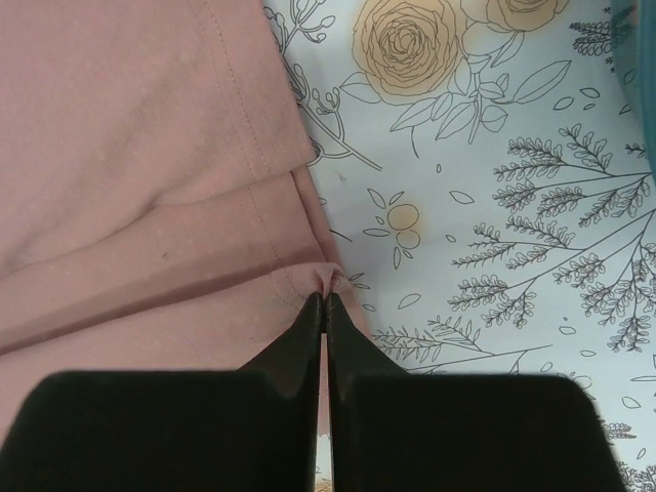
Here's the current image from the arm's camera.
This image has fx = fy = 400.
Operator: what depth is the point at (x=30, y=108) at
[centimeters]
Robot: 16.6 cm
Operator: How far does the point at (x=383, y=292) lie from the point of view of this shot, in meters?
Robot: 0.179 m
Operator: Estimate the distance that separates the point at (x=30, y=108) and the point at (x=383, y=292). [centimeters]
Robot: 16.9 cm
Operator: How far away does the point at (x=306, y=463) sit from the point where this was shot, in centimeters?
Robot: 6.3 cm
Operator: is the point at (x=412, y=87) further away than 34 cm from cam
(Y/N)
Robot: N
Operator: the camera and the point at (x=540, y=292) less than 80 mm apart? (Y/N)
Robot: N
